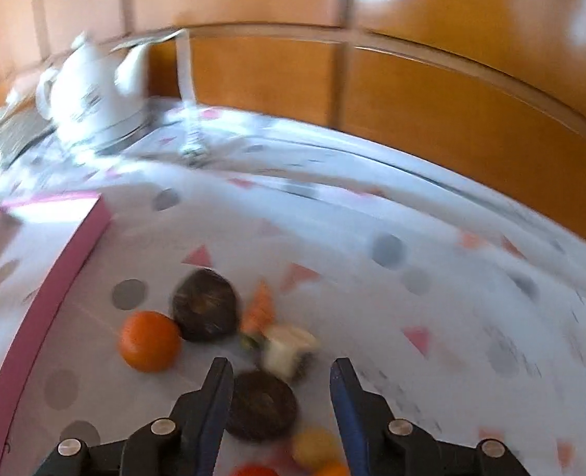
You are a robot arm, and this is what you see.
Between point (53, 50) and point (118, 388), what's closest to the camera?
A: point (118, 388)
B: point (53, 50)
A

Next: point (534, 407) or point (118, 226), which is closer to the camera?
A: point (118, 226)
B: point (534, 407)
B

How far from the camera would you say point (521, 437) is?
A: 15.0 cm
B: 24.7 cm
A

